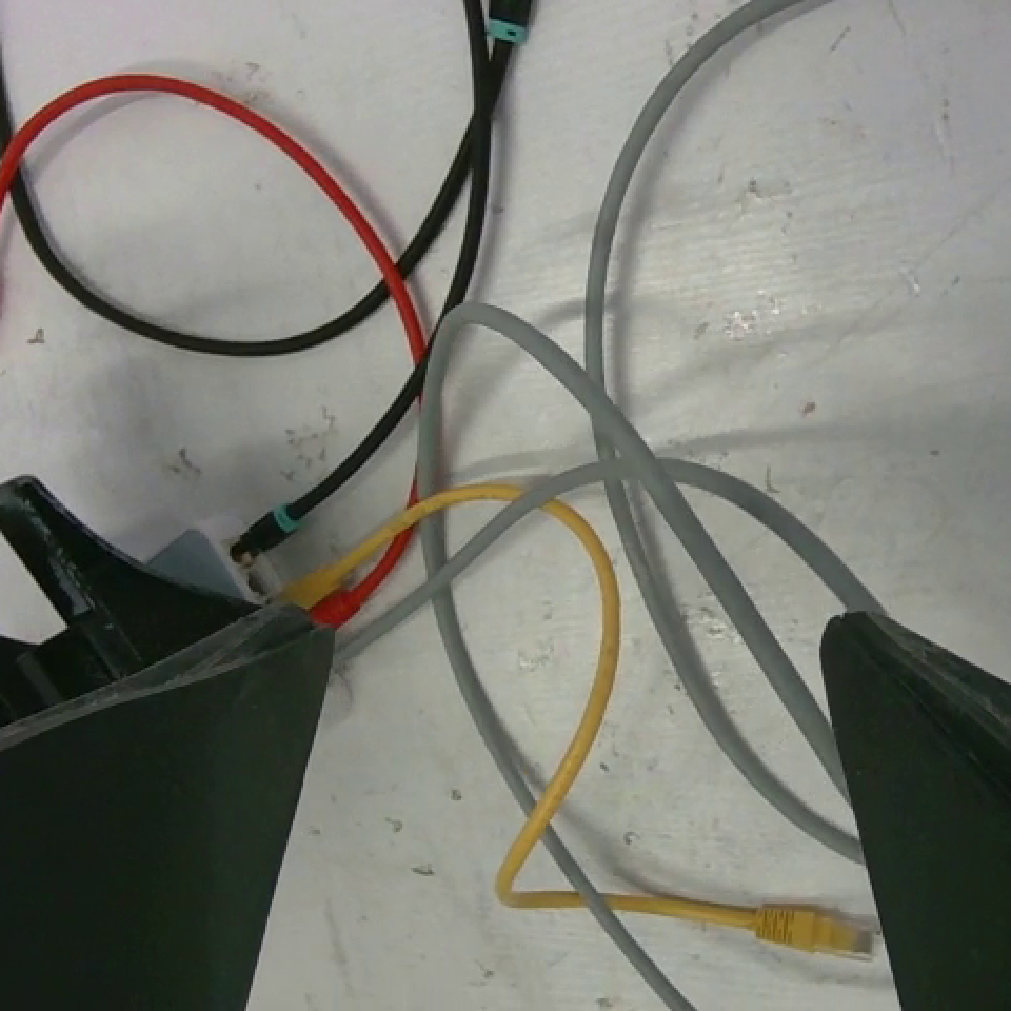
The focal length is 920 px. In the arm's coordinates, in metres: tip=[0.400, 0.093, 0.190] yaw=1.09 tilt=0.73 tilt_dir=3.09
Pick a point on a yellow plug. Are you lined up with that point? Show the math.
Yellow plug: at (803, 927)
Where the gripper would land if lowered vertically: (761, 448)
Gap right in the image ~ 0.025 m
Gap up in the image ~ -0.178 m
Image right, in the arm's axes = (cos(yaw), sin(yaw)) = (cos(1.09), sin(1.09)) = (0.462, 0.887)
Image up, in the arm's axes = (-sin(yaw), cos(yaw)) = (-0.887, 0.462)
Move = gap right * image right + gap up * image up = 0.025 * (0.462, 0.887) + (-0.178) * (-0.887, 0.462) = (0.169, -0.060) m
New position = tip + move = (0.400, 0.093) + (0.169, -0.060) = (0.569, 0.033) m
Length of the move = sqrt(0.169**2 + (-0.060)**2) = 0.179 m
Lined up (within 0.02 m)? 0.179 >= 0.02, so no
